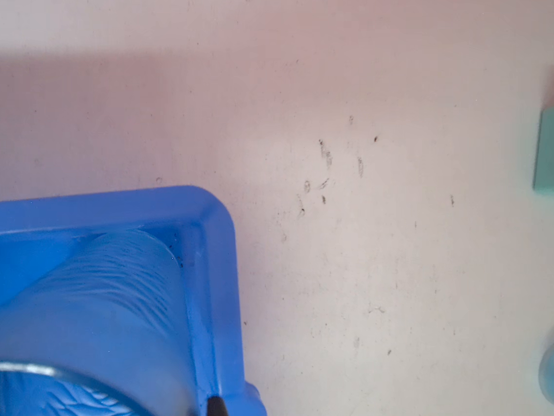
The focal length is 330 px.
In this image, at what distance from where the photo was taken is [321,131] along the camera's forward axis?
0.242 meters

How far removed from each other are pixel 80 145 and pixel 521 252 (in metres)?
0.323

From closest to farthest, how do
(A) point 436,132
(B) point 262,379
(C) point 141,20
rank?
(C) point 141,20 → (B) point 262,379 → (A) point 436,132

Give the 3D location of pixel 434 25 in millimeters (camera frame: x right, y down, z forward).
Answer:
(104, -119, 271)

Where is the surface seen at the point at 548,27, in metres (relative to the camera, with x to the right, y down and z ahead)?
(0.189, -0.121, 0.301)

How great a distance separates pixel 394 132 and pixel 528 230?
0.408ft

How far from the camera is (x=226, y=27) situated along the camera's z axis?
222 mm

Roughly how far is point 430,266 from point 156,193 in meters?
0.219

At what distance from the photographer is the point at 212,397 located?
3.32 inches

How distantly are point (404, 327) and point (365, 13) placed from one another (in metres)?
0.208

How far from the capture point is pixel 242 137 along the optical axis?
0.735 ft

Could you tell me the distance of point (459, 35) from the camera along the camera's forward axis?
278 mm

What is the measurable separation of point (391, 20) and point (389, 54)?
0.072ft

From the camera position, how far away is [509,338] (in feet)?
0.942

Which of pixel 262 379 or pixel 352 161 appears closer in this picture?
pixel 262 379

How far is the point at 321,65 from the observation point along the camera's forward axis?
0.243 m

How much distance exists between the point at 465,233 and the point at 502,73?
0.111 metres

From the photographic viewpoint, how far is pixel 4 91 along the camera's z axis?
0.572 feet

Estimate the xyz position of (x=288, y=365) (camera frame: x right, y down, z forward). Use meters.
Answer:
(0.006, 0.103, 0.231)

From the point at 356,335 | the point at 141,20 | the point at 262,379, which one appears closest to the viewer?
the point at 141,20

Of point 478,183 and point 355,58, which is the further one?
point 478,183

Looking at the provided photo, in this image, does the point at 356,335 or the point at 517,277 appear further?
the point at 517,277

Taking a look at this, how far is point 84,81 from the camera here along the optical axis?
19.1cm
